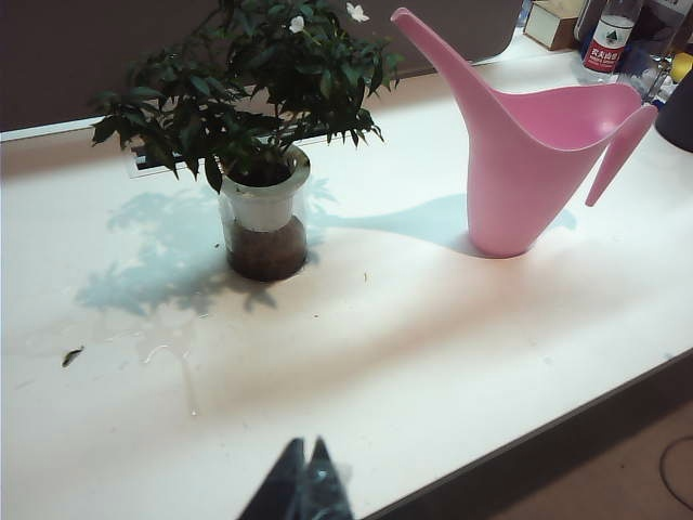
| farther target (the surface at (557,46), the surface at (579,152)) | surface at (557,46) |
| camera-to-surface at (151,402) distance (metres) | 0.49 |
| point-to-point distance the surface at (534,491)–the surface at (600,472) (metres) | 0.18 |
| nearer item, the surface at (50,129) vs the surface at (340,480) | surface at (340,480) |
